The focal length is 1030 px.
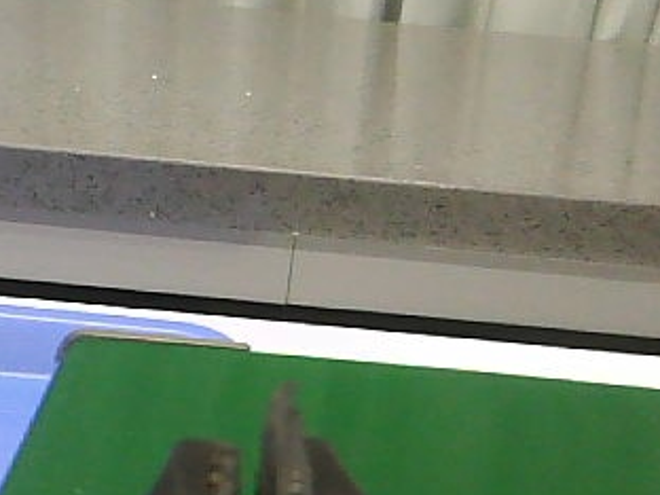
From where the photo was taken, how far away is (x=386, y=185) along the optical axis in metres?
0.599

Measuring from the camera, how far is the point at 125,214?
605 mm

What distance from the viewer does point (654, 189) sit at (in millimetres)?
633

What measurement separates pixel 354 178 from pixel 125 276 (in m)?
0.152

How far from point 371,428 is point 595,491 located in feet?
0.268

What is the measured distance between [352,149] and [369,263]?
8.0 cm

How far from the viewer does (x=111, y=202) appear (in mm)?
602

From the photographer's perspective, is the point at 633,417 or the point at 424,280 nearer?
the point at 633,417

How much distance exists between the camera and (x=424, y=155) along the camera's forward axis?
0.661 meters

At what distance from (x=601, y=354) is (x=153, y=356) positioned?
313mm

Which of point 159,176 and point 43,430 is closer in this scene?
point 43,430

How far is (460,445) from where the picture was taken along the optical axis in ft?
1.272

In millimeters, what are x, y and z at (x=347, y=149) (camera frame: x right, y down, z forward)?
(11, -62, 653)

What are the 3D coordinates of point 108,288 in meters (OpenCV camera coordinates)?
(-0.136, 0.025, 0.629)

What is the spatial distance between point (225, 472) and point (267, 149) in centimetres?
53.5

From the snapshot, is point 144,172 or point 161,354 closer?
point 161,354

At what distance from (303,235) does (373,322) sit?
0.230 ft

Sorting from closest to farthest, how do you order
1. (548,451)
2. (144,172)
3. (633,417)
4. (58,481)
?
(58,481)
(548,451)
(633,417)
(144,172)

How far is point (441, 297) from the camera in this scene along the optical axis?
0.629 meters

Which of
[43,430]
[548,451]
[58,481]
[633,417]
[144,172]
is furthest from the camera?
[144,172]

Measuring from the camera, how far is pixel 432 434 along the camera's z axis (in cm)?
39.2

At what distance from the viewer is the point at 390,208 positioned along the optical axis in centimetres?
60.4

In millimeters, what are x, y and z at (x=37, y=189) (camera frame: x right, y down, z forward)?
(-171, -34, 597)
